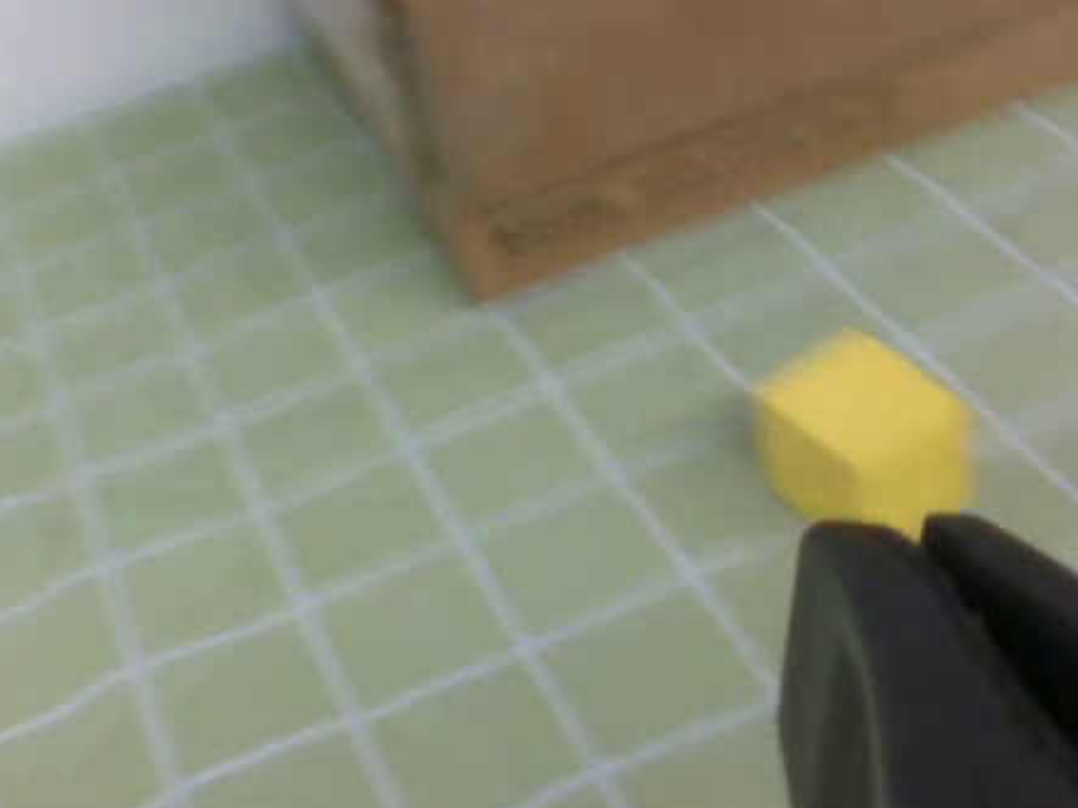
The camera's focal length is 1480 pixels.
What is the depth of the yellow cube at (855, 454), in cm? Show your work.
True size: about 4.9 cm
Edges: (808, 519), (919, 367)
Size in the image = sqrt((919 - 808)^2 + (519 - 367)^2) = 188 px
Depth = focal length * true size / size in the image = 1480 * 4.9 / 188 = 38.6 cm
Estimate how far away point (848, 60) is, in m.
0.47
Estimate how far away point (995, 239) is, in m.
0.47
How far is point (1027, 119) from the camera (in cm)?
50.4
